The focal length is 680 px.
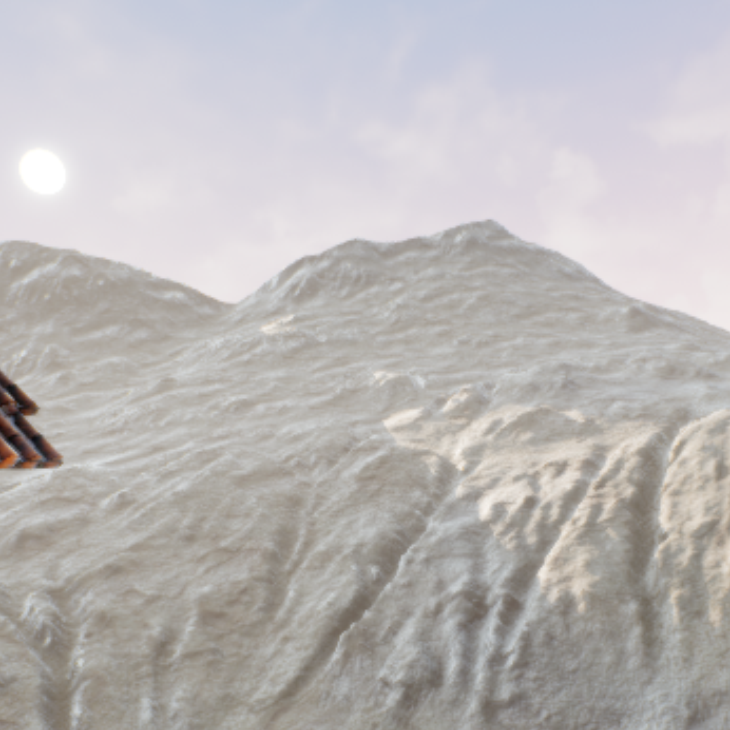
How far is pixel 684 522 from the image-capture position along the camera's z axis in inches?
1086

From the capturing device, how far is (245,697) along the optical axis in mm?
22610

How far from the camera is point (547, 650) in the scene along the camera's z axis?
21880 millimetres

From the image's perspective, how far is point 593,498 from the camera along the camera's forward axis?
31.2m

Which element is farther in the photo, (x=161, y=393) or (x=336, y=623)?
(x=161, y=393)

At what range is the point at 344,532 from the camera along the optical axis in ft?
108

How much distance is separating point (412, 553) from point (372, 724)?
387 inches

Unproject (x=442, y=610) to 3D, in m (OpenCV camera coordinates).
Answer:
(3.04, 9.67, 25.06)

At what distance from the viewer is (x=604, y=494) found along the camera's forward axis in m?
31.8

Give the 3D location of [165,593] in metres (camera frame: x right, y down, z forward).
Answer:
(-8.89, 10.32, 29.00)

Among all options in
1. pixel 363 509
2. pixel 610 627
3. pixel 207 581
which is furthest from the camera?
pixel 363 509

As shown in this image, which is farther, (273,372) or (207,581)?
(273,372)

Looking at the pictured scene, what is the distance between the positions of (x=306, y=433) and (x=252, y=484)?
1035 cm

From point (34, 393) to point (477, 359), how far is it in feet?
158

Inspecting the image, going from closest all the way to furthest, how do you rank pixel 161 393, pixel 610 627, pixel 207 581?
1. pixel 610 627
2. pixel 207 581
3. pixel 161 393

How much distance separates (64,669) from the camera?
2427 centimetres

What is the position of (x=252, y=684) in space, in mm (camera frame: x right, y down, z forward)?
(-4141, 11767, 23184)

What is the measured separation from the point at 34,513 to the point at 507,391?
113 ft

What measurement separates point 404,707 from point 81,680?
11.9 m

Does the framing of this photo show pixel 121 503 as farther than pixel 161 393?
No

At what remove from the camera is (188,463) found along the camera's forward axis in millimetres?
44107

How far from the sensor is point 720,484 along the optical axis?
29526mm

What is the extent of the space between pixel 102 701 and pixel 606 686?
17.3 metres
